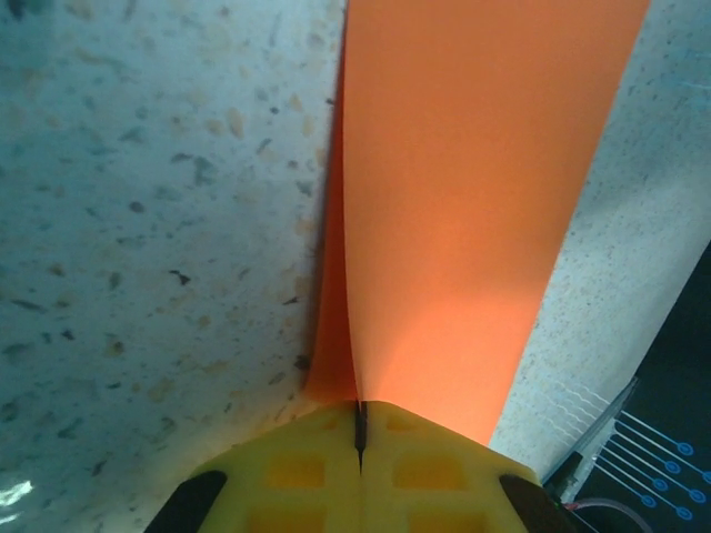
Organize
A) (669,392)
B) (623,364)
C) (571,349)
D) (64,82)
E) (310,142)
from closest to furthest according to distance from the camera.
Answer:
1. (64,82)
2. (310,142)
3. (571,349)
4. (623,364)
5. (669,392)

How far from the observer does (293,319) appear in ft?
0.260

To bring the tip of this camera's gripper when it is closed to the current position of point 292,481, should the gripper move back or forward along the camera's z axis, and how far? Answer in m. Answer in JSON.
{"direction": "back", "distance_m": 0.024}

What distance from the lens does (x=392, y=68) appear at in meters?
0.069

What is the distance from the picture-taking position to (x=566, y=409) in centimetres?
32.3

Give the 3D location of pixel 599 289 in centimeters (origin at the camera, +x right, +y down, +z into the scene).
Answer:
(13.0, 1.2, 22.9)

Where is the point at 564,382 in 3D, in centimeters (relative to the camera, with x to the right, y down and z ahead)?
(13.4, 7.5, 27.5)

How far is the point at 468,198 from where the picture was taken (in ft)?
0.327

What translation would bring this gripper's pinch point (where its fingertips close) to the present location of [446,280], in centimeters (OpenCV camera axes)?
(2.1, -3.1, 1.6)

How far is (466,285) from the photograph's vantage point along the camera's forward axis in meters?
0.117

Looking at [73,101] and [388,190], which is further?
[388,190]

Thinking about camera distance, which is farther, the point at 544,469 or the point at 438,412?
the point at 544,469

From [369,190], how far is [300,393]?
0.045 m

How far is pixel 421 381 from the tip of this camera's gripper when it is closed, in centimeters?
3.5

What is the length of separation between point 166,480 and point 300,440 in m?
0.026

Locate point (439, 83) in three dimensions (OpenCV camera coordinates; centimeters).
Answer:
(1.5, -3.3, 7.8)

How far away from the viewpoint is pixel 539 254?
144 millimetres

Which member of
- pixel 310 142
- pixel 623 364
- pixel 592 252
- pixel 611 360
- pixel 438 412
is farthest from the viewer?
pixel 623 364

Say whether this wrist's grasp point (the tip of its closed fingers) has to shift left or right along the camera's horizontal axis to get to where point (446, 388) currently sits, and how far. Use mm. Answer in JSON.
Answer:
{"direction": "right", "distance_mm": 28}

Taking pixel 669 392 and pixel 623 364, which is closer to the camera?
pixel 623 364

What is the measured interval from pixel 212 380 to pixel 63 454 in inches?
0.87

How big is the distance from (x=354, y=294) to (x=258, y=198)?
0.031 meters

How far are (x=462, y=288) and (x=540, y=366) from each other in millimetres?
125

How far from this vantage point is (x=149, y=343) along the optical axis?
61mm

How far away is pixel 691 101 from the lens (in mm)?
192

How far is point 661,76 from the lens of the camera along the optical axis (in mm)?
153

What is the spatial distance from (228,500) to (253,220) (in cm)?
3.8
